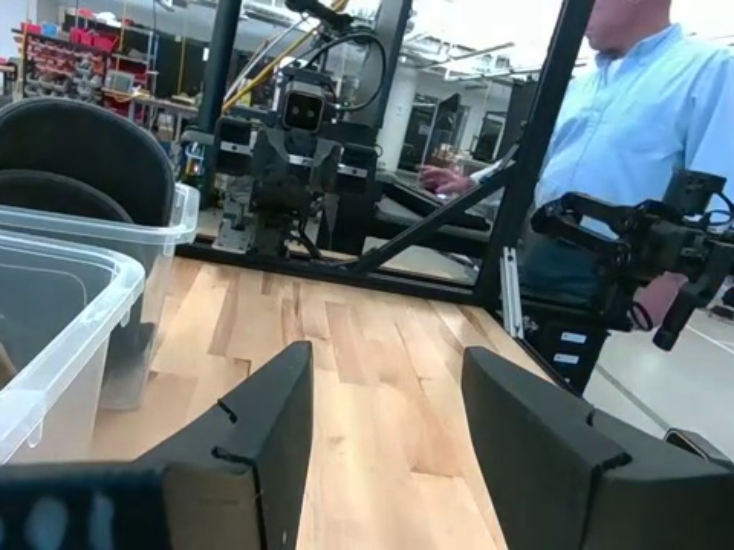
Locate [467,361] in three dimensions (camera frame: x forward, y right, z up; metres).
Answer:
(0.104, 0.021, -0.018)

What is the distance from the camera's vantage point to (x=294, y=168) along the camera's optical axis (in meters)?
0.571

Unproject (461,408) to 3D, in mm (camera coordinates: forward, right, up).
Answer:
(471, 89, -127)

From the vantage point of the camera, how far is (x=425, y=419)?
437mm

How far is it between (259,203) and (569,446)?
60.5cm

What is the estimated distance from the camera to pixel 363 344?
1.751 feet

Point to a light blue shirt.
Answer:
(653, 124)

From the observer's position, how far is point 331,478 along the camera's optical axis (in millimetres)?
338

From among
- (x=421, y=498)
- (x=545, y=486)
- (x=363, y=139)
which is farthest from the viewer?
(x=363, y=139)

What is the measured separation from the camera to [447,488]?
1.188ft

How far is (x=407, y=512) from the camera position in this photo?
329 millimetres

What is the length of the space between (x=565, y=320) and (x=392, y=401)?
43.8 centimetres

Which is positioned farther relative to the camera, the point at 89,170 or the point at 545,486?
the point at 89,170

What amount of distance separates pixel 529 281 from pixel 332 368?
0.484 m

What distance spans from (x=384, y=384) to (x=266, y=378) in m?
0.395

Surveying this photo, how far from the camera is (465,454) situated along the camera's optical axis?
405 millimetres

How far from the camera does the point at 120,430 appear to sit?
321mm

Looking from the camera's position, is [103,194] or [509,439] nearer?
[509,439]
